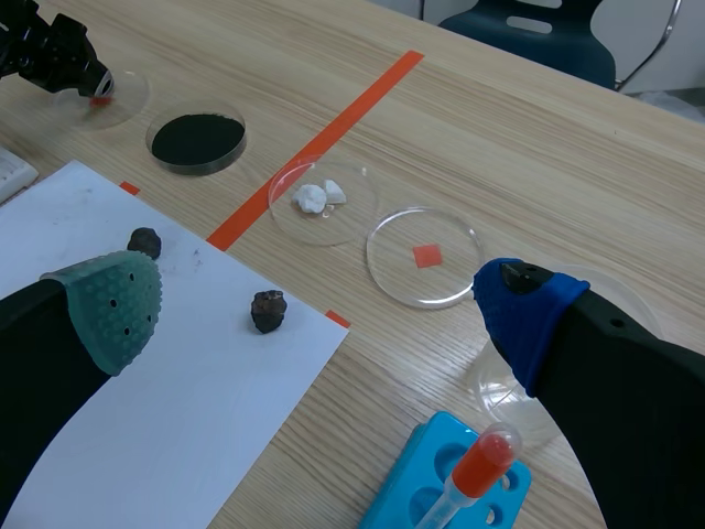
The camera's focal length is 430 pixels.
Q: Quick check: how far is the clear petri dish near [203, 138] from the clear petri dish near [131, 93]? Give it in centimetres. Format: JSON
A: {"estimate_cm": 12.0}
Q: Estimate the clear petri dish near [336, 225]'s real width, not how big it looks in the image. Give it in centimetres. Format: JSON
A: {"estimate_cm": 9.1}
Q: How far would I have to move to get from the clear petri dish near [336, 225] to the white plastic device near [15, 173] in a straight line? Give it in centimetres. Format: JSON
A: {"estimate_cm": 27.8}
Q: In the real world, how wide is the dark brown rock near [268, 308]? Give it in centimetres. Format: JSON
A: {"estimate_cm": 2.2}
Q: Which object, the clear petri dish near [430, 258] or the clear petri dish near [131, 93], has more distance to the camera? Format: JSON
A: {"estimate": "clear petri dish near [131, 93]"}
